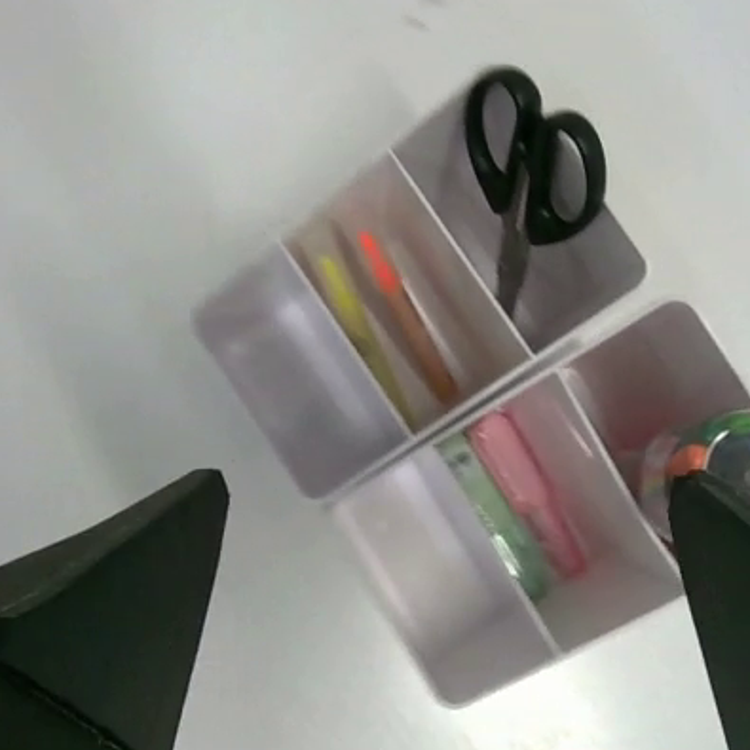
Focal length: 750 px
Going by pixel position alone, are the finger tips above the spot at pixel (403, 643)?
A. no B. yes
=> B
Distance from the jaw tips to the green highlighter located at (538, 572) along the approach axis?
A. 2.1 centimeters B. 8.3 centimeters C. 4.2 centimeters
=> B
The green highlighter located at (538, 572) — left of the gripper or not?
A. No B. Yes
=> A
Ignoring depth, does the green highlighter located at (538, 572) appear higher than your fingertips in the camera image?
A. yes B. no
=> B
